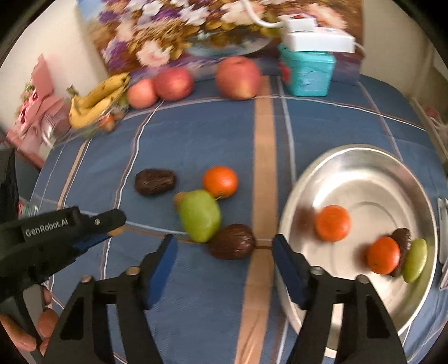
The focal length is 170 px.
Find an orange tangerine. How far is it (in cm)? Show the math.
Pixel: (220, 182)
Edges: (202, 182), (238, 182)
Apparent size = 238 - 202 = 36 px
Real size ~ 3.6 cm
Distance = focal length * real size / apparent size = 170 * 3.6 / 36 = 17.0 cm
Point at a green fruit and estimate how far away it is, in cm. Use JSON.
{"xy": [199, 215], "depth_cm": 15.1}
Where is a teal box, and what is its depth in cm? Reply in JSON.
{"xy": [307, 73], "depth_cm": 19.0}
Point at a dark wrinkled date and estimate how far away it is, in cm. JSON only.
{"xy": [231, 241], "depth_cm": 14.4}
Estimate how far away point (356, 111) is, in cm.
20.1
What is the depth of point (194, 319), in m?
0.141
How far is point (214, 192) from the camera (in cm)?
17.0
